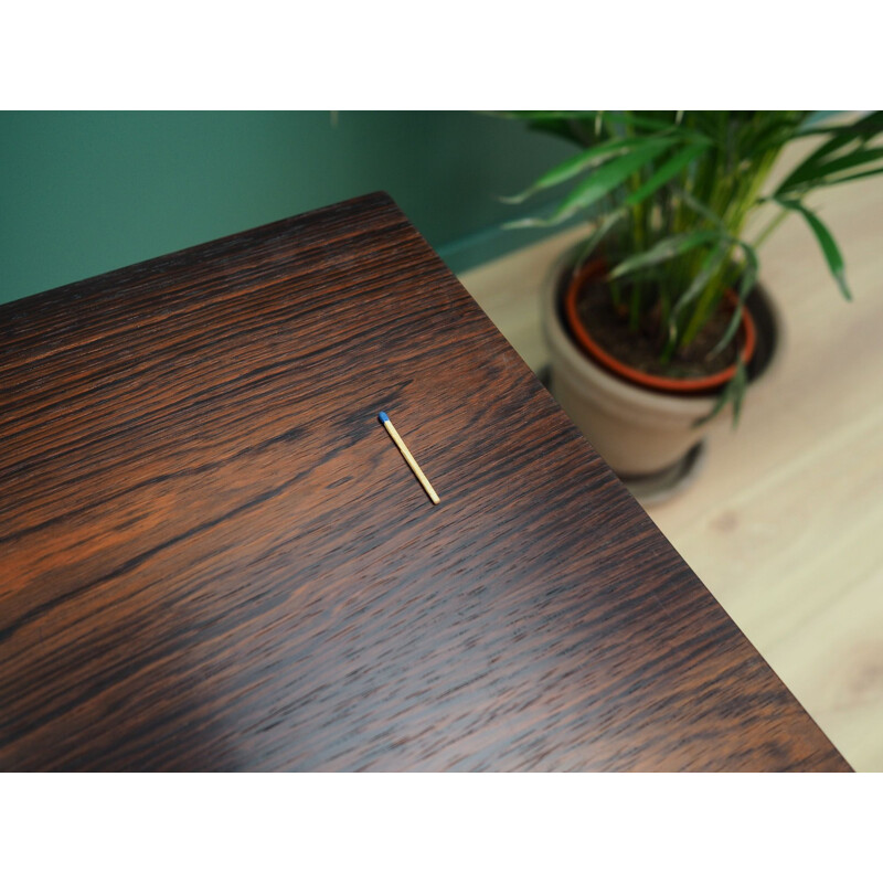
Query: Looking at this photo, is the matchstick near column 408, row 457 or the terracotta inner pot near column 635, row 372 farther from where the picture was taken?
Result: terracotta inner pot
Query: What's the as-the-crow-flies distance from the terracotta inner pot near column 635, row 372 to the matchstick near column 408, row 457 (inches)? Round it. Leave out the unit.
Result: 14
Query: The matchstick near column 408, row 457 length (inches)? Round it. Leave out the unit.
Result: 2
